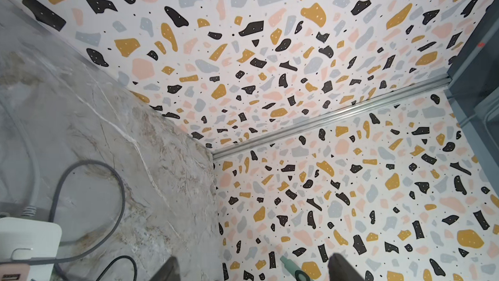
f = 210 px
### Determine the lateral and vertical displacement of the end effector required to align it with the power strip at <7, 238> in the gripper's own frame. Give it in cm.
left by 28.7cm, down by 11.2cm

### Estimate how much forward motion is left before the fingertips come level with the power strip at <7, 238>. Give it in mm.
about 112mm

